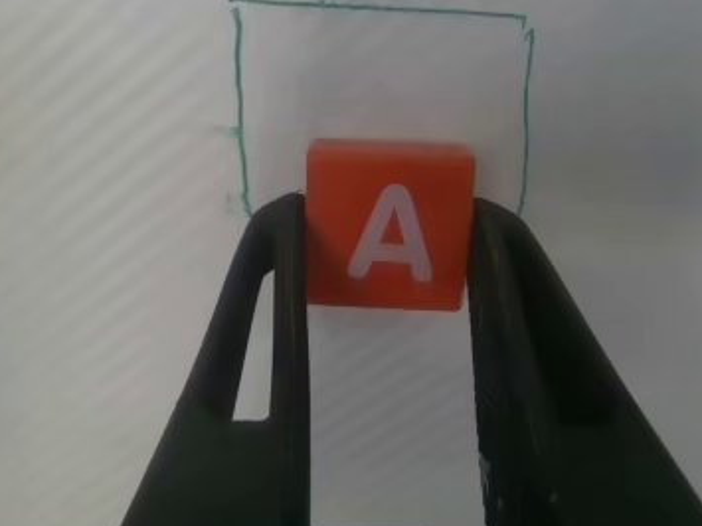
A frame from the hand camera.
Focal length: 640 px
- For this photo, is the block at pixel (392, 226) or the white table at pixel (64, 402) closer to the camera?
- the block
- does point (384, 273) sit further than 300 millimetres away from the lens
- no
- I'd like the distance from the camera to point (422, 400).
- 152 millimetres
